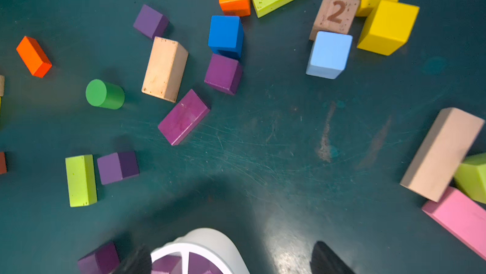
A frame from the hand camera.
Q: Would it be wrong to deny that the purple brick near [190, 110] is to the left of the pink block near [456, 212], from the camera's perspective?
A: yes
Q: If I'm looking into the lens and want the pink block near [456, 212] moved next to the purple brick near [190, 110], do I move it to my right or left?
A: right
